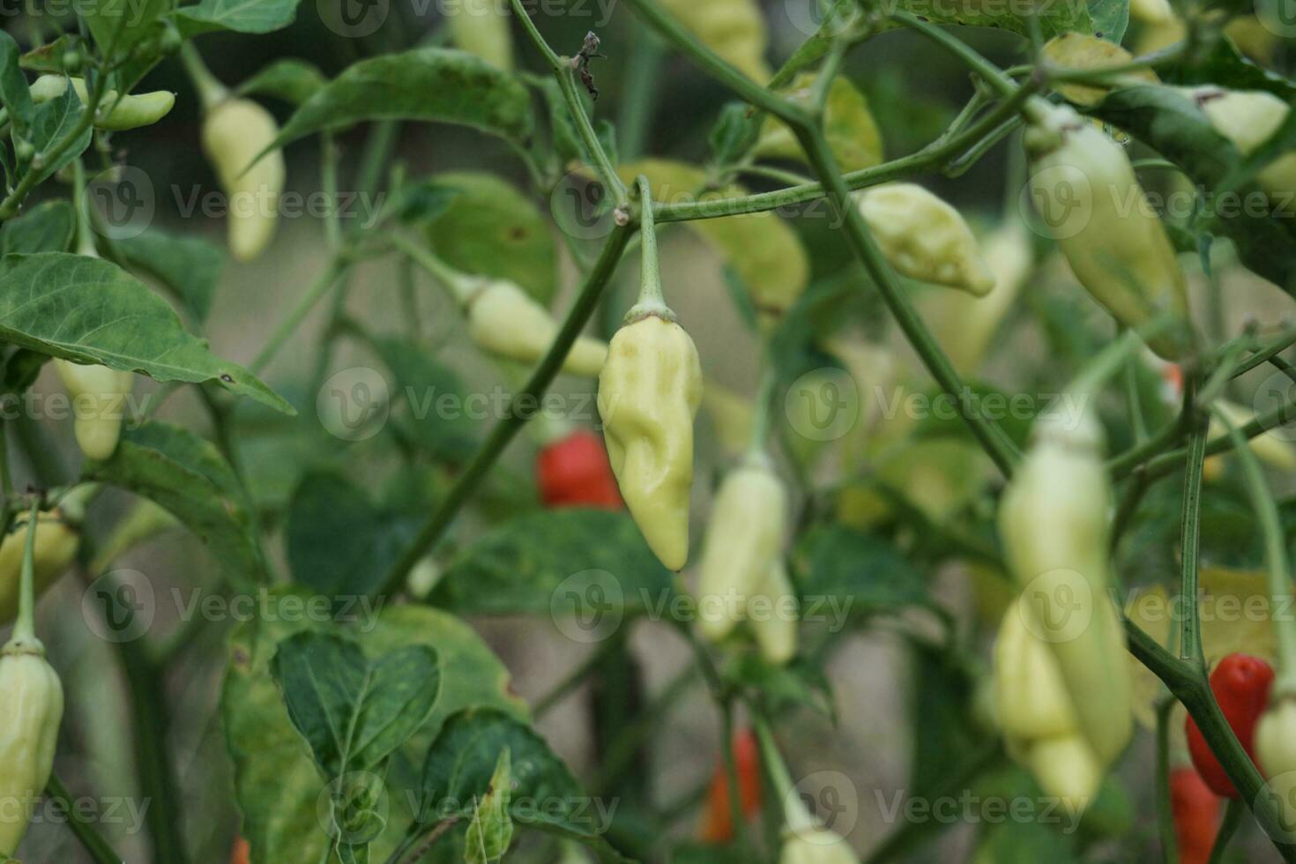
how much further back is the green stem located at x=512, y=410 compared to the pepper stem located at x=648, y=262
Roughly is fine. Write numbers in words. five centimetres
I need the actual distance from the pepper stem located at x=648, y=262 to the green leaf located at x=416, y=94, not the on-screen one. Roughly is fine. Write numbers in words. eight centimetres
Can you tell if the surface at x=842, y=574 is closer to the camera than the green leaf located at x=416, y=94? nope
Which sits in front relative to the camera, the red chili pepper located at x=1237, y=709 or the surface at x=362, y=565? the red chili pepper located at x=1237, y=709
Tell me the distance between the red chili pepper located at x=1237, y=709 and the green stem located at x=512, y=410. Roughly is fine. Write numbers in words. thirteen centimetres
How far is the surface at x=670, y=516 from me, looking through this camera? Roughly is fine. Write numbers in words. twenty-six centimetres
what is distance of the surface at x=461, y=235 to the camera
Roughly is fine. Write numbers in words. forty centimetres
